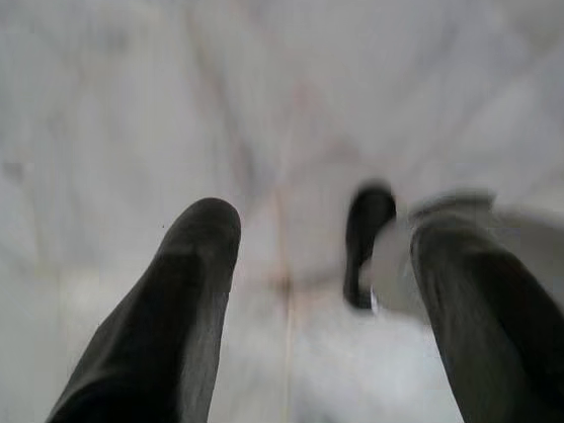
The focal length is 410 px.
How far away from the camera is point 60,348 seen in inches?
27.28

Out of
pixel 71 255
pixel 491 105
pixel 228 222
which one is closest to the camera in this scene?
pixel 228 222

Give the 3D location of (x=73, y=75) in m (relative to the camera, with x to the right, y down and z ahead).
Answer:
(-0.320, -0.209, 0.641)

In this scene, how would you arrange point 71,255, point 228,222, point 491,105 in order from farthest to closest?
1. point 71,255
2. point 491,105
3. point 228,222

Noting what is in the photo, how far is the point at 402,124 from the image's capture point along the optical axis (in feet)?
2.020

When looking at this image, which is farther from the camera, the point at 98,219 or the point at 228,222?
the point at 98,219

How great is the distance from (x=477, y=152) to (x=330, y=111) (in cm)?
23.2

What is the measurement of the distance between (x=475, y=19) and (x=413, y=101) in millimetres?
150

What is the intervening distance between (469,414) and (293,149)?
0.569m

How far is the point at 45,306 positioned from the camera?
2.246ft

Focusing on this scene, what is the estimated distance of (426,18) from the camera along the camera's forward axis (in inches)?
23.58

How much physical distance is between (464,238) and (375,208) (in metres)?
0.536

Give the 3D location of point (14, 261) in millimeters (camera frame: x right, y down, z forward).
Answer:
(-432, 81, 679)

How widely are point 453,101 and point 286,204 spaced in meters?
0.296

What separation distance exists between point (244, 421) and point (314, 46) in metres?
0.607

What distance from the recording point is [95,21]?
0.629 m

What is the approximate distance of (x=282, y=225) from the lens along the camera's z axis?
0.639 meters

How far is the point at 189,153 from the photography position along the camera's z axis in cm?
64.0

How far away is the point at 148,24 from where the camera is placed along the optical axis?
2.049 ft

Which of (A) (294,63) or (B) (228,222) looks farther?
(A) (294,63)

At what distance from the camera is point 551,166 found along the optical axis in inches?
24.13

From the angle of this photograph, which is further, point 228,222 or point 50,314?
point 50,314

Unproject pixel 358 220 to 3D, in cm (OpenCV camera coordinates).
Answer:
(11.6, 1.3, 61.6)
